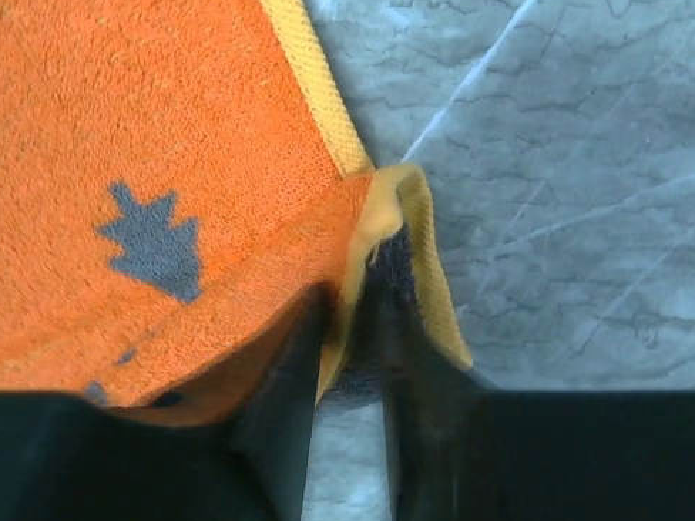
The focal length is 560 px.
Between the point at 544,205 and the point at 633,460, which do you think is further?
the point at 544,205

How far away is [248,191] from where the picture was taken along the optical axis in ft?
0.49

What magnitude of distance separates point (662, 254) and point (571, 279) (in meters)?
0.03

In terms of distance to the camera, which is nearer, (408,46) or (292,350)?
(292,350)

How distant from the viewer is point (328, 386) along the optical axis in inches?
6.37

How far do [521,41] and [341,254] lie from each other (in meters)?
0.07

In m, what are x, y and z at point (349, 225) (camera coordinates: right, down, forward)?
(0.001, -0.009, 0.146)

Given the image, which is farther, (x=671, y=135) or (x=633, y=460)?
(x=671, y=135)

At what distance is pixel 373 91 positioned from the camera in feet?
0.46

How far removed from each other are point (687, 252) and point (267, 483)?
13.7 cm

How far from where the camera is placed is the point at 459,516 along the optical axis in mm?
34

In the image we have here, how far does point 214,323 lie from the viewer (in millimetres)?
162

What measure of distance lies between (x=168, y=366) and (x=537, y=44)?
134mm

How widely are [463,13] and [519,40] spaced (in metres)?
0.01

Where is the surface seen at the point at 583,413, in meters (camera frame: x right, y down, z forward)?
(0.014, 0.009, 0.033)

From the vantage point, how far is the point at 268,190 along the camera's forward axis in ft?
0.49

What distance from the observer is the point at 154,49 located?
0.14 m

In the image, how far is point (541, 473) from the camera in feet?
0.10

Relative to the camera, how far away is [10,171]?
150mm

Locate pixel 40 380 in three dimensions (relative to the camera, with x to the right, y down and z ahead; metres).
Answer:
(-0.093, 0.036, 0.174)

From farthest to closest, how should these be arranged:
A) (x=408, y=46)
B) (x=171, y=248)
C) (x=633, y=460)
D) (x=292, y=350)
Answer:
(x=171, y=248)
(x=408, y=46)
(x=292, y=350)
(x=633, y=460)

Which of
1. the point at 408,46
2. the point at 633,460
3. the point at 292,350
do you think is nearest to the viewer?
the point at 633,460

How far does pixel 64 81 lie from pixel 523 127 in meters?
0.12
